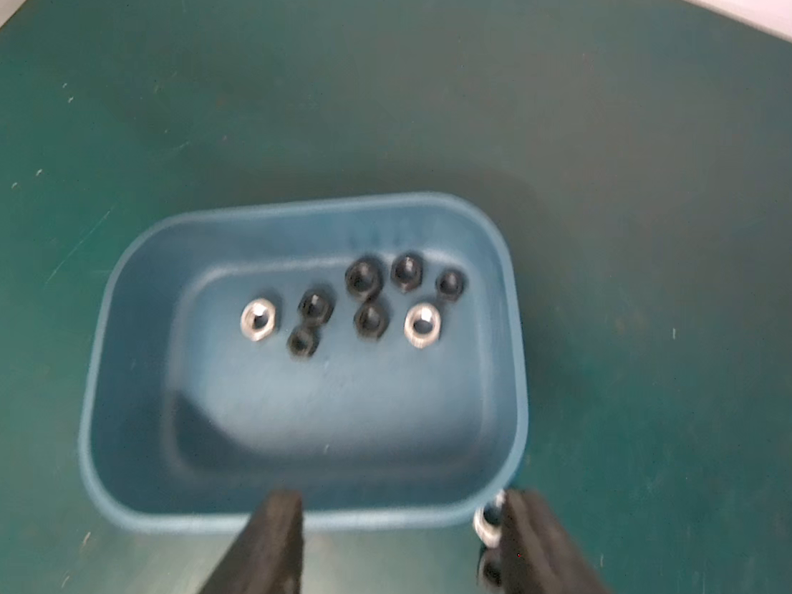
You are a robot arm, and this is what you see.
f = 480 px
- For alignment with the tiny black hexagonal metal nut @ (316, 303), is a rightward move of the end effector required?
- no
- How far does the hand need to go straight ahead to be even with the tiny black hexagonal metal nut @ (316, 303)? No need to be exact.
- about 9 in
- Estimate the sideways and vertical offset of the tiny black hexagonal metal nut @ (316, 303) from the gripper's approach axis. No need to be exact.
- 2 in to the left, 4 in down
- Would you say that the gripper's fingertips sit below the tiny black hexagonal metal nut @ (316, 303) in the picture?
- yes
